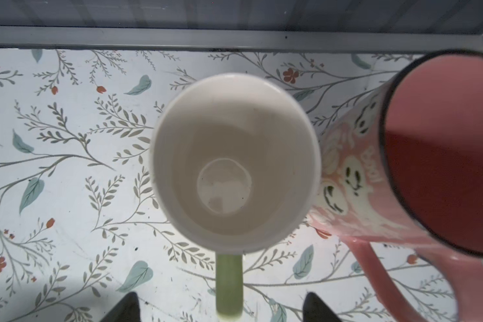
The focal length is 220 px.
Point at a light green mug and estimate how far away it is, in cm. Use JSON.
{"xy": [219, 206], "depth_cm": 19.5}
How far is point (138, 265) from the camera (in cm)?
18.8
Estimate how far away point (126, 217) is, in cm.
19.3
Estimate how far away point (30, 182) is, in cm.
19.3
